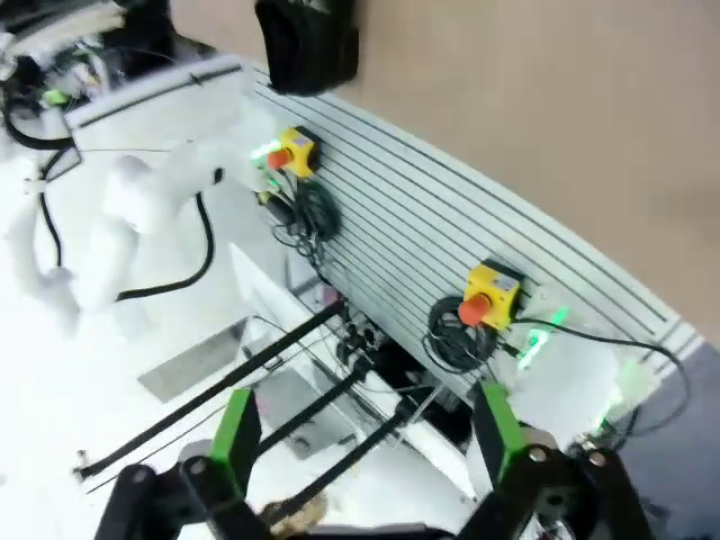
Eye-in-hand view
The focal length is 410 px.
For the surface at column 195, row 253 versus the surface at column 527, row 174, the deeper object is the surface at column 195, row 253.
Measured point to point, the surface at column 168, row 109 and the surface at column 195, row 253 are 80.9cm apart.
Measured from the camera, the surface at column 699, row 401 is 105.3cm away.
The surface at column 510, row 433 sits 10.4cm from the camera.
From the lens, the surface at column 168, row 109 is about 102.5cm away.
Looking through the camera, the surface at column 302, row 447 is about 116.9cm away.
